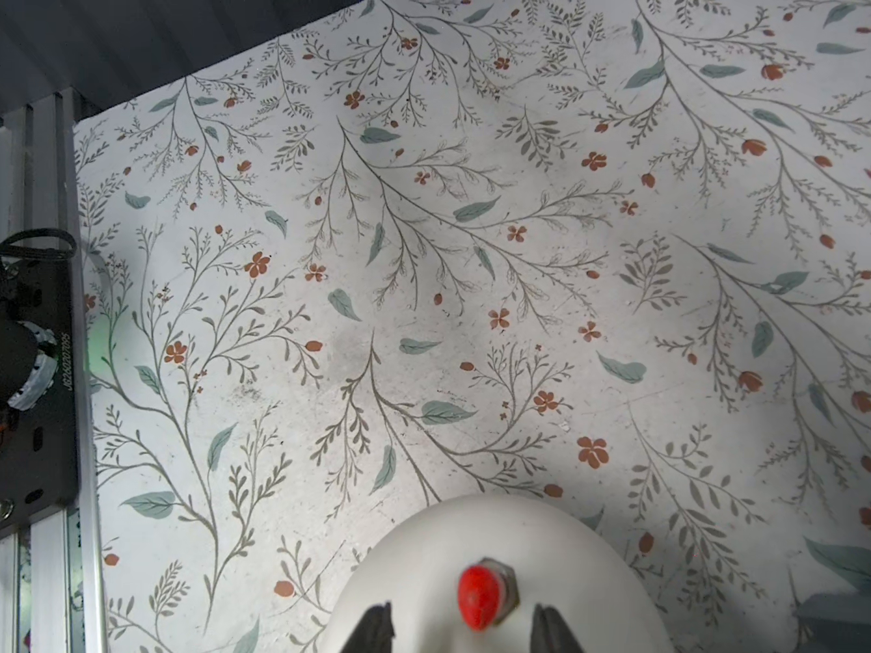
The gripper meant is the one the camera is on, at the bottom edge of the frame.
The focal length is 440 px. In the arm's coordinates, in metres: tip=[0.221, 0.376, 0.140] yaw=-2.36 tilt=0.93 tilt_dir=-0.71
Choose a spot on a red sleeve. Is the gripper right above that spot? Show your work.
Red sleeve: pixel (477, 598)
Where the gripper would land: (472, 631)
Error right in the image ≈ 0.001 m
Error up in the image ≈ 0.007 m
Image right, in the arm's axes = (cos(yaw), sin(yaw)) = (cos(-2.36), sin(-2.36)) = (-0.710, -0.704)
Image up, in the arm's axes = (-sin(yaw), cos(yaw)) = (0.704, -0.710)
Move = error right * image right + error up * image up = 0.001 * (-0.710, -0.704) + 0.007 * (0.704, -0.710) = (0.004, -0.006) m
Target = tip + move = (0.221, 0.376) + (0.004, -0.006) = (0.225, 0.370) m
Distance to move = sqrt(0.004^2 + (-0.006)^2) = 0.007 m
Lined up (within 0.02 m)? 0.007 < 0.02, so yes
